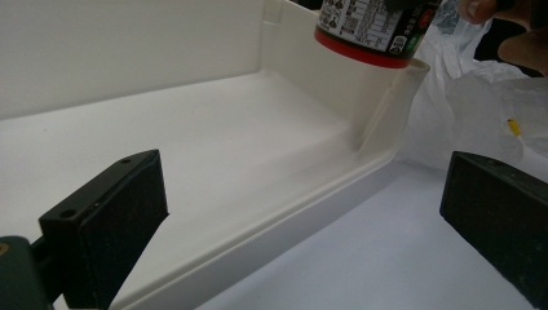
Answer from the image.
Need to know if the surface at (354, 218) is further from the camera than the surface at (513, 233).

Yep

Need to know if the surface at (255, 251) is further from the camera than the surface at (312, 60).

Nope

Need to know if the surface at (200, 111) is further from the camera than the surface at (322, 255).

Yep

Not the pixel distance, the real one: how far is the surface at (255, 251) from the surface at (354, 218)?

2.9 in

